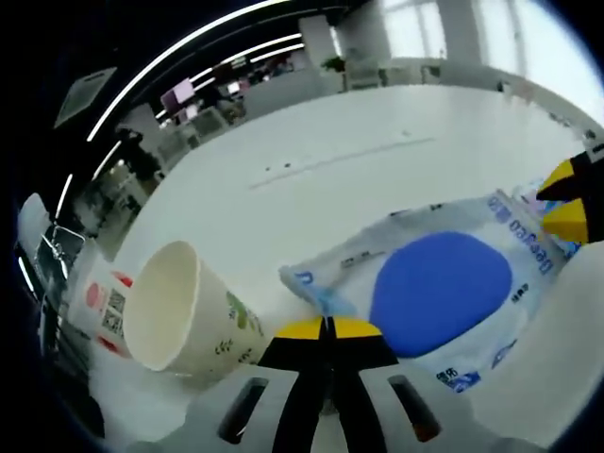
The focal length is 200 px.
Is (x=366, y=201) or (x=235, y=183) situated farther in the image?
(x=235, y=183)

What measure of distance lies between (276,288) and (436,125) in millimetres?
385

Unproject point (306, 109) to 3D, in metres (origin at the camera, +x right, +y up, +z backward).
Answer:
(-0.052, 0.412, -0.578)

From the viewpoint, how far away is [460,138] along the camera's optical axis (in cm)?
24.9

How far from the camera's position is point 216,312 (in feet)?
0.243

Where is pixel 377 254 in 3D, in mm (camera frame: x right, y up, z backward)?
(40, -16, -140)

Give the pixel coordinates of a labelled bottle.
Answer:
(96, 308)

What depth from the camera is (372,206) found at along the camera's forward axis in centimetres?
18.9

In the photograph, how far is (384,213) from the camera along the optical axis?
0.178m

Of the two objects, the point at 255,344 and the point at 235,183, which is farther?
the point at 235,183

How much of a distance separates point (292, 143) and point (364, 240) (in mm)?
294

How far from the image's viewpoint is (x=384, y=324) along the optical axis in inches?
4.03

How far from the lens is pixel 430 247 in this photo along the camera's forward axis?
0.126 m

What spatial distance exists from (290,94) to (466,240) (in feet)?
3.742

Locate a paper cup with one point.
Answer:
[184,314]

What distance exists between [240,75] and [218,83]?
355 mm

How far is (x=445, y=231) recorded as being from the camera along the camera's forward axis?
13.3 centimetres

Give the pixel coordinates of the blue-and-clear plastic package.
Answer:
(440, 288)

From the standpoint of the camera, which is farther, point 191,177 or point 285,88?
point 285,88

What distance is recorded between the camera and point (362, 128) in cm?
33.5
